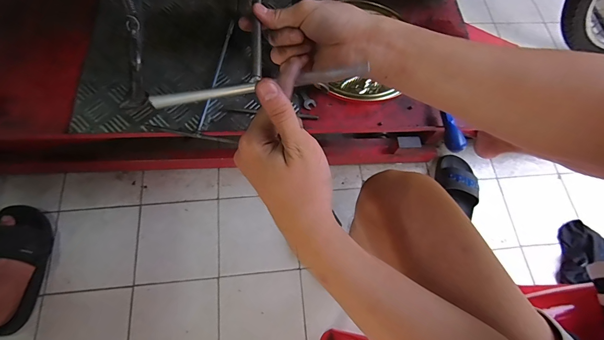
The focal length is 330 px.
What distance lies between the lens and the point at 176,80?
2.022 ft

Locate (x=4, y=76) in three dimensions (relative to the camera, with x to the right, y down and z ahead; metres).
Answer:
(-0.541, -0.171, 0.594)

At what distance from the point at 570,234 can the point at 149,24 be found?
3.769 feet

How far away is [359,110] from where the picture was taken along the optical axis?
60.7cm

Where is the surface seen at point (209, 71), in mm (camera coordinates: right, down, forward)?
(-180, -191, 631)

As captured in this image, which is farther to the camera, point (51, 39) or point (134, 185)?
point (134, 185)

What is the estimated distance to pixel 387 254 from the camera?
329 mm

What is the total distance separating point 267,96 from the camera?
231 mm

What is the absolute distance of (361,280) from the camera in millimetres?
239

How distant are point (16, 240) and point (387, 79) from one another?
880mm

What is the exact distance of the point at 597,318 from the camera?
0.426 m

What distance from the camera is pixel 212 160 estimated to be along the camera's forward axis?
85.9 cm

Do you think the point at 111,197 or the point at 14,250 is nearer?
the point at 14,250

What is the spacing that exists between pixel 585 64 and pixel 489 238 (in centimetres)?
72.5

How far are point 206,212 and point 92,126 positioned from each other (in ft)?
1.189

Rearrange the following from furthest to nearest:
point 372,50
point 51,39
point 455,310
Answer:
point 51,39 → point 372,50 → point 455,310

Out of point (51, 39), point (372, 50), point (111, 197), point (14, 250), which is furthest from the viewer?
point (111, 197)

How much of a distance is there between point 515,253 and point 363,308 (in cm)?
81.5

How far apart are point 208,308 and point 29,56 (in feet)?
2.067

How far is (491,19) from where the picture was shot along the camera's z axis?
1.192 meters

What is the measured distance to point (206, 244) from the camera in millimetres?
833

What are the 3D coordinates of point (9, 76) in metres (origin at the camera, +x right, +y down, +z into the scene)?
(-0.533, -0.171, 0.594)

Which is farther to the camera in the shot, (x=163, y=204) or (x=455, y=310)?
(x=163, y=204)
